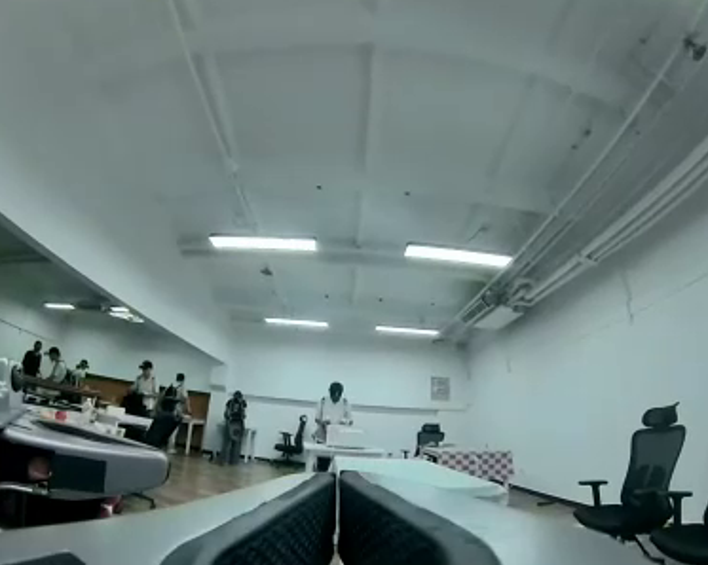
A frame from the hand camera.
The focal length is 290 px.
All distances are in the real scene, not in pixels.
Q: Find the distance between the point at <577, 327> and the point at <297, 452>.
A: 5.34 m
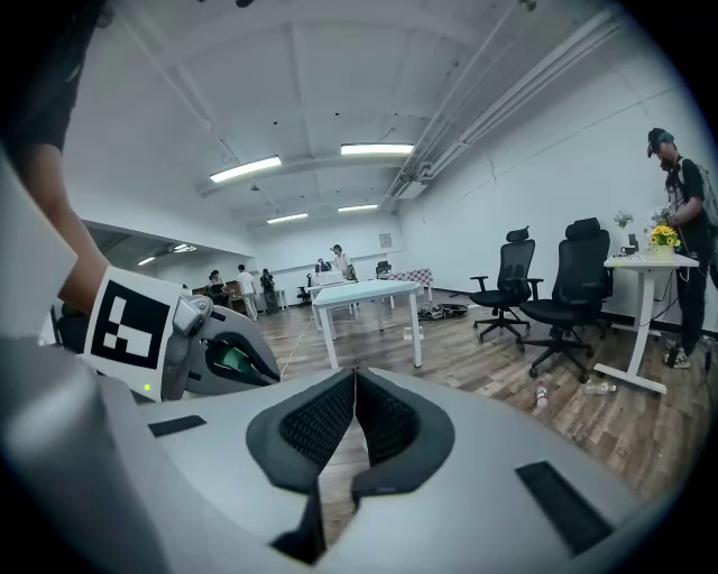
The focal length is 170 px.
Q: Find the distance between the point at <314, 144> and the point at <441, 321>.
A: 3.92 m
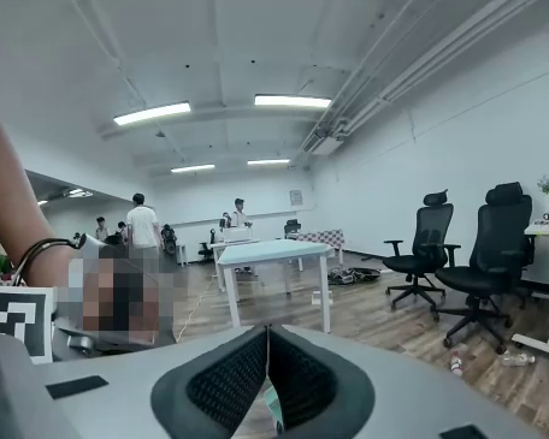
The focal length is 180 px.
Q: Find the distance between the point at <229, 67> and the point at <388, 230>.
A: 4.05 m
